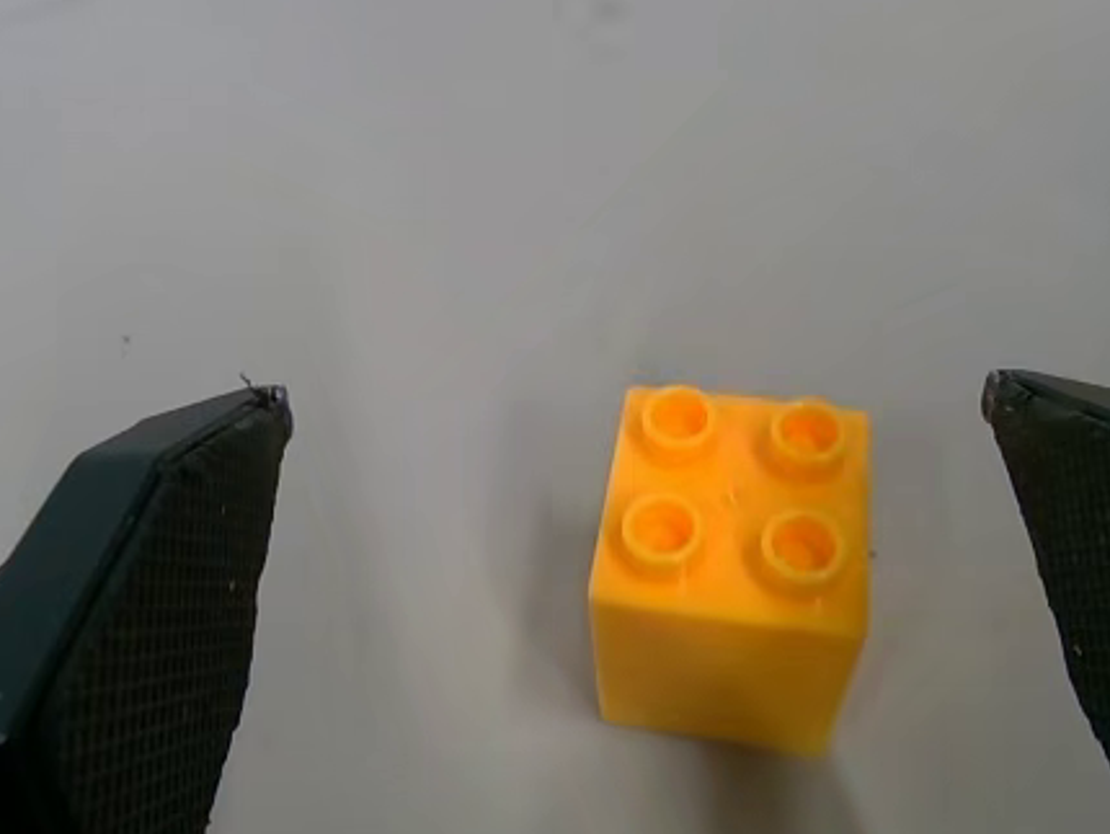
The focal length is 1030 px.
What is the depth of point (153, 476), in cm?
7.3
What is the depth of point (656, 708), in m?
0.133
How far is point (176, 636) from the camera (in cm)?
7.2
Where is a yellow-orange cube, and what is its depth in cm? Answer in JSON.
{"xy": [734, 561], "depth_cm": 12.0}
